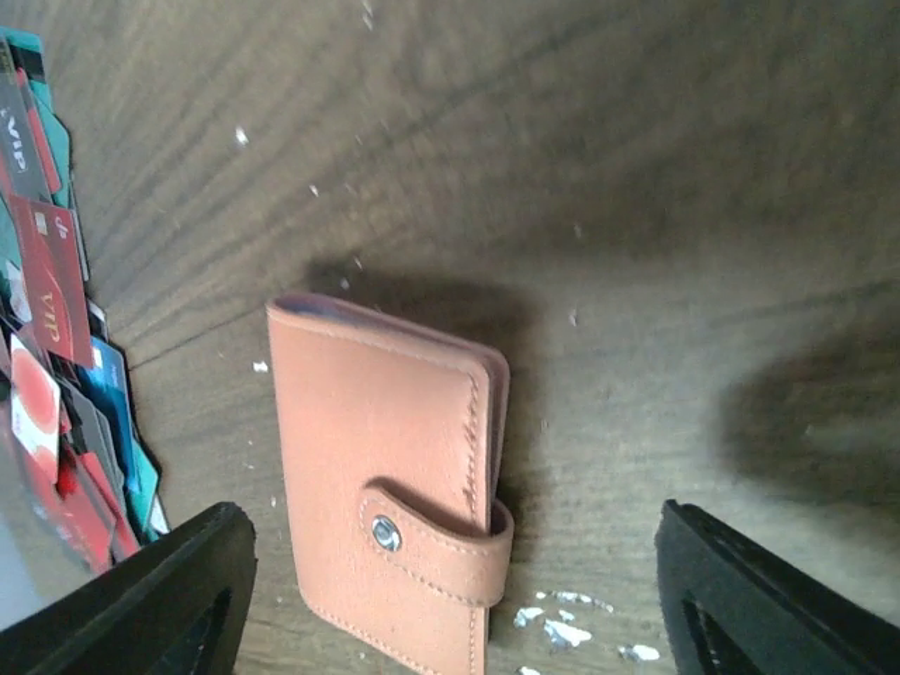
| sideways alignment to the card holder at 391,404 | 1.5 cm left. |
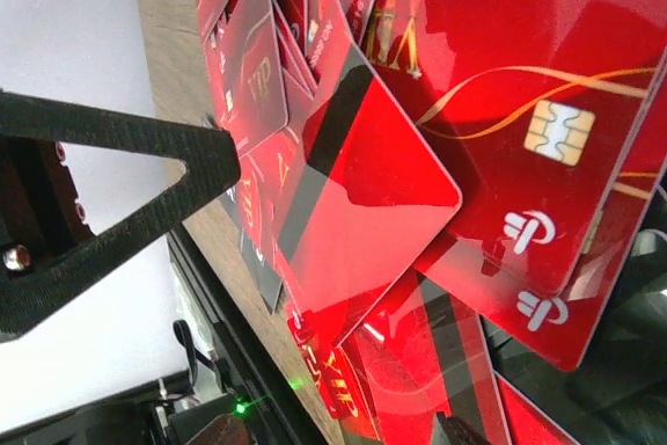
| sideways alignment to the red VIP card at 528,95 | 3.3 cm right. |
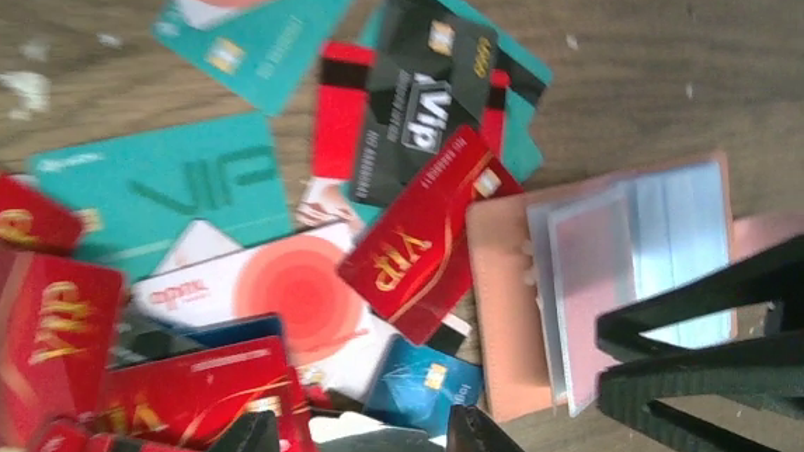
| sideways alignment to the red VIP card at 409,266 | 2.0 cm right. |
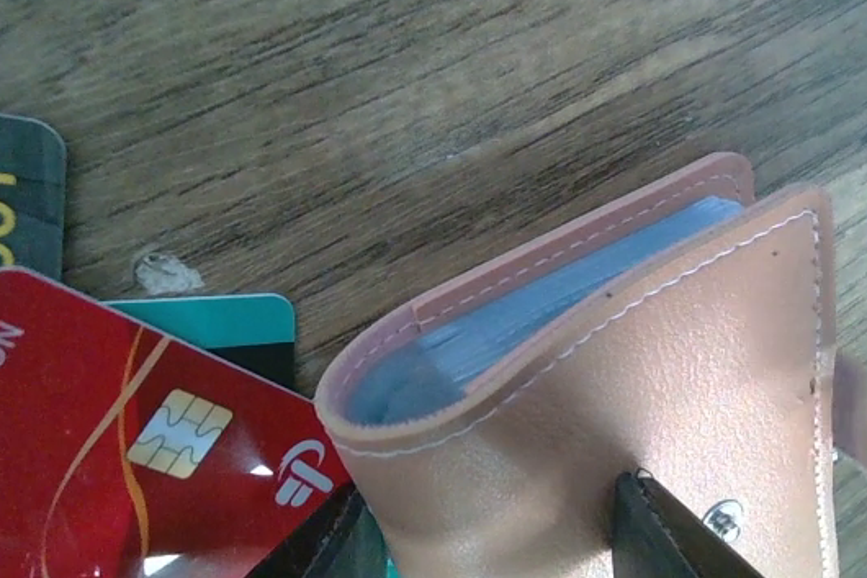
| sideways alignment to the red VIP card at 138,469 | 4.5 cm left. |
